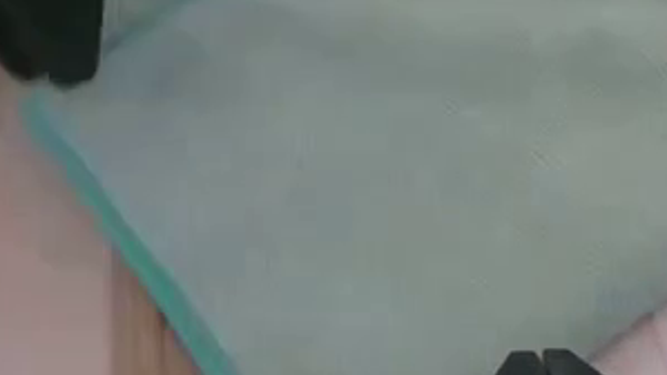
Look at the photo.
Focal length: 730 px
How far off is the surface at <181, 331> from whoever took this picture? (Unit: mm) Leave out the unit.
187

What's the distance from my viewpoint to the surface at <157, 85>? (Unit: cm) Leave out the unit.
22.8

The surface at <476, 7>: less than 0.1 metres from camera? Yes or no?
No

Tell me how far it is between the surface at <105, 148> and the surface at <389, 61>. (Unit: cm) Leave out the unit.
8.4

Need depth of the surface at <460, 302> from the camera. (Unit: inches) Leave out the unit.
7.0

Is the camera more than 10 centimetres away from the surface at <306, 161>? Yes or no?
Yes

